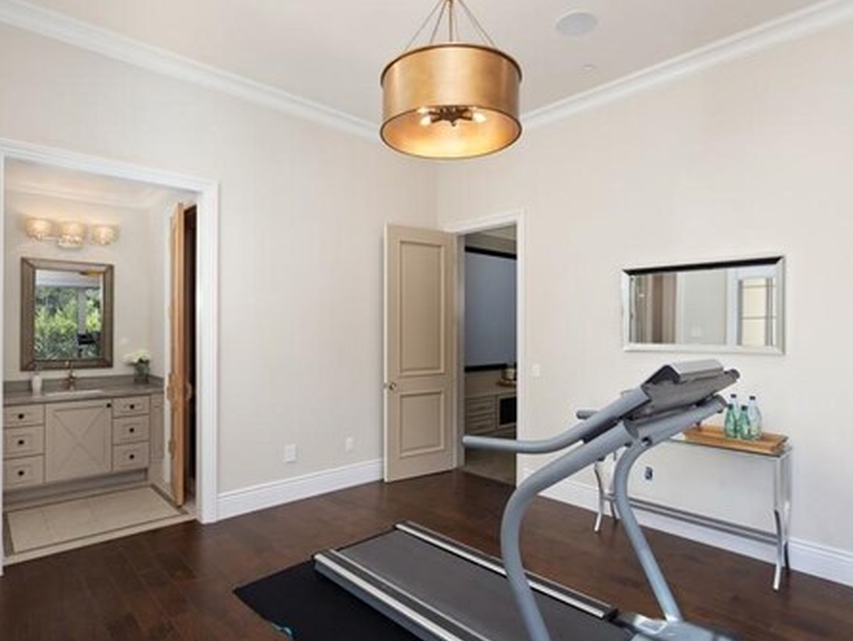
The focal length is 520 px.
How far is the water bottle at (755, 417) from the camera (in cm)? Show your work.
Opposite edges: (752, 395), (756, 440)
Real size: about 26.7 cm
Size in pixels = sqrt((756 - 752)^2 + (440 - 395)^2) = 45 px
Distance = focal length * real size / size in pixels = 520 * 26.7 / 45 = 308.5 cm
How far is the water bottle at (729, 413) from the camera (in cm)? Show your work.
Opposite edges: (731, 393), (730, 438)
Real size: about 26.3 cm
Size in pixels = sqrt((731 - 730)^2 + (438 - 393)^2) = 45 px
Distance = focal length * real size / size in pixels = 520 * 26.3 / 45 = 303.9 cm
